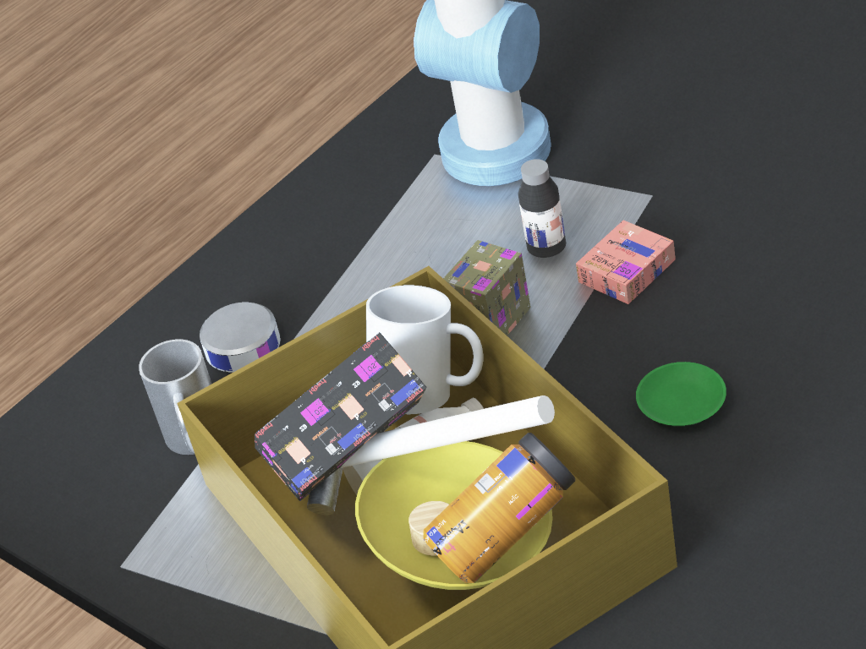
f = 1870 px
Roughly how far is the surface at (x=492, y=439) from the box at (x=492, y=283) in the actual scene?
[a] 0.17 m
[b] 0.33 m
a
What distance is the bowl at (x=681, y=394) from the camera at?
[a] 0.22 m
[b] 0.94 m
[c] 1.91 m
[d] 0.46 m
c
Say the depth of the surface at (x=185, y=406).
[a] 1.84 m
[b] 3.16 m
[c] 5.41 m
a
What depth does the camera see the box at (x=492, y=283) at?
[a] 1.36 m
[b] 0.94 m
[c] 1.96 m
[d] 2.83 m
c
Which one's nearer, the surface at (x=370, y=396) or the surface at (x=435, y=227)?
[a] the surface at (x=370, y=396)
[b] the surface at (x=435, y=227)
a
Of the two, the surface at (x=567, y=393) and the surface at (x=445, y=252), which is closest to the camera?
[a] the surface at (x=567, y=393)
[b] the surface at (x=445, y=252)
a
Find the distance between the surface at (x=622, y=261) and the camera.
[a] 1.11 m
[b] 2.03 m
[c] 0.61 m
b
